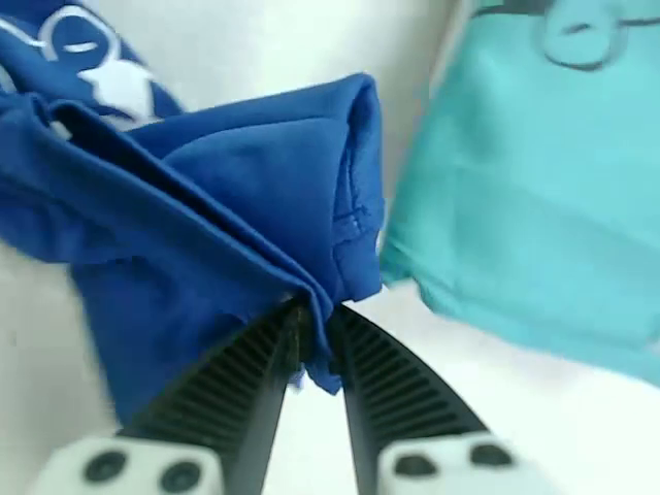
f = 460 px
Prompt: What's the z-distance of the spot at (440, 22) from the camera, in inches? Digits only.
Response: 7.7

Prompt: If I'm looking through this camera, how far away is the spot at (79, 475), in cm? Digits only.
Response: 6.9

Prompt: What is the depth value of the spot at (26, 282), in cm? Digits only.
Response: 23.3

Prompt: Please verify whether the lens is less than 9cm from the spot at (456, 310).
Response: No

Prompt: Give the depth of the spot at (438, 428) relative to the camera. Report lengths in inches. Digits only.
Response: 3.3

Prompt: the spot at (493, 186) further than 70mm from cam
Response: Yes

